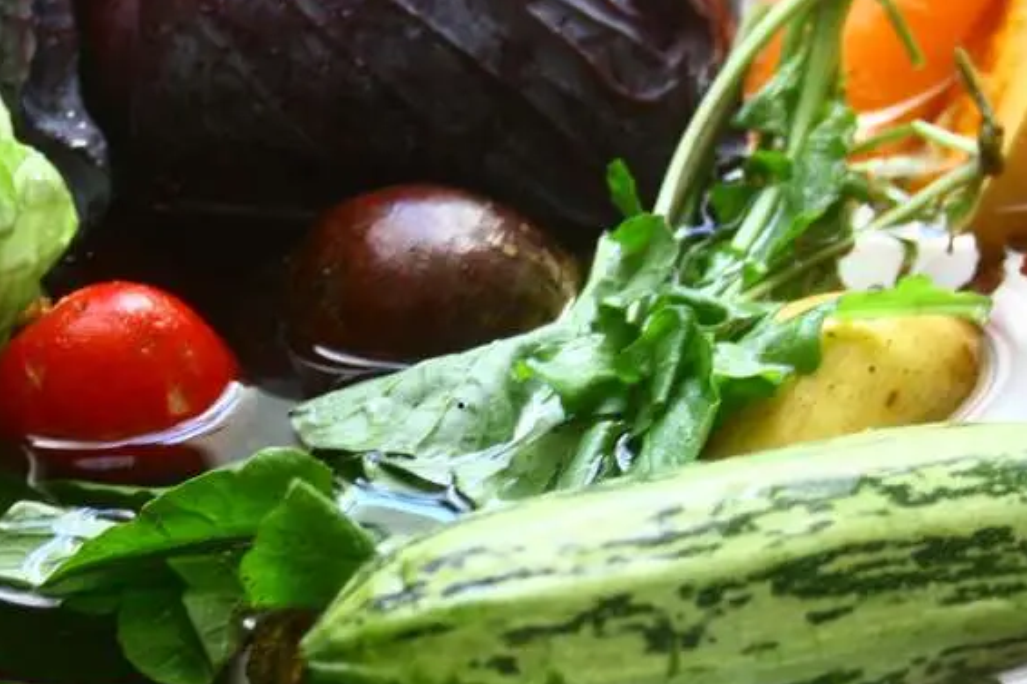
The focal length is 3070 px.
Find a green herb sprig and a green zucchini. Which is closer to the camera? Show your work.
Green herb sprig: at (686, 278), depth ~ 69.1 cm
Green zucchini: at (797, 590), depth ~ 57.6 cm
Depths: 57.6 < 69.1
Closer: green zucchini
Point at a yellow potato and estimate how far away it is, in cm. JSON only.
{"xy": [862, 383], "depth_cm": 65.7}
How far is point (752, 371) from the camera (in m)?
0.64
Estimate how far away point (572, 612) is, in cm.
56.5
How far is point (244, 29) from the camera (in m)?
0.74
